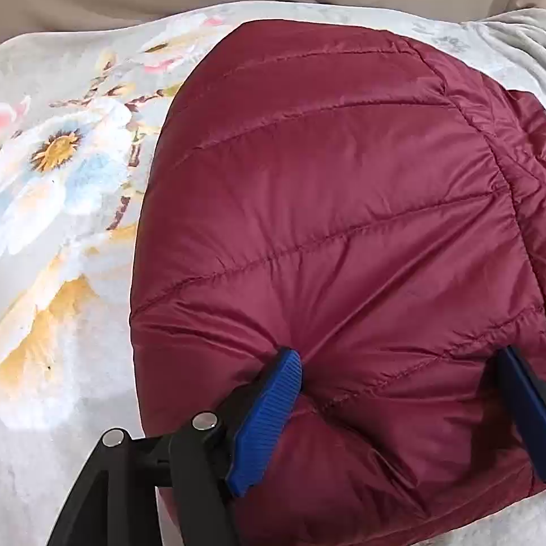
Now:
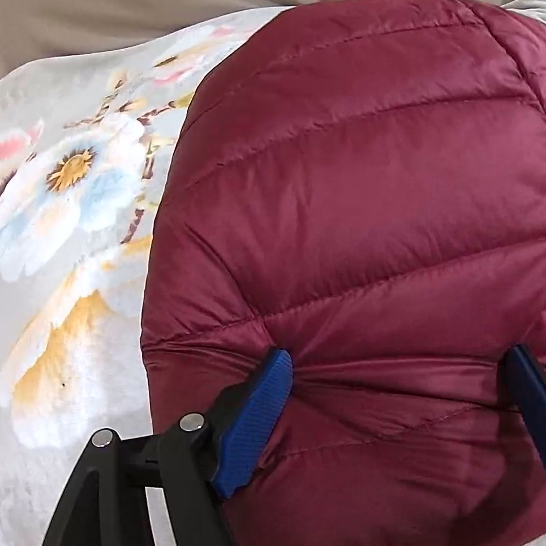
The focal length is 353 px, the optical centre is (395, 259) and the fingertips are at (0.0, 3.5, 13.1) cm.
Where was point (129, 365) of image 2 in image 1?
[115, 350]
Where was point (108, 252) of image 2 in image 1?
[94, 237]
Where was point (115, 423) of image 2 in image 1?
[99, 408]
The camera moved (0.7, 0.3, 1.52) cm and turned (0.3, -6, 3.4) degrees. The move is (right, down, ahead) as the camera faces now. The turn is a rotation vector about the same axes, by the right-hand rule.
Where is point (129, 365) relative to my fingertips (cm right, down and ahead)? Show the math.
Same point in image 1: (115, 350)
Lens distortion: too large to triangulate
Depth ≈ 13.6 cm
Right of the camera ≈ -13.6 cm
Down from the camera ≈ 5.4 cm
From the fingertips = (right, down, depth) - fingertips = (-13.6, 5.4, 13.6) - (0.0, 3.5, 13.1) = (-13.6, 1.9, 0.5) cm
Would closing now pinch that exact spot? no
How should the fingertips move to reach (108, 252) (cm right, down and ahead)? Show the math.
Same point in image 1: (94, 237)
Lens distortion: too large to triangulate
Depth ≈ 17.6 cm
Right of the camera ≈ -19.0 cm
Down from the camera ≈ -0.5 cm
From the fingertips = (right, down, depth) - fingertips = (-19.0, -0.5, 17.6) - (0.0, 3.5, 13.1) = (-19.0, -4.0, 4.5) cm
Would closing now pinch that exact spot? no
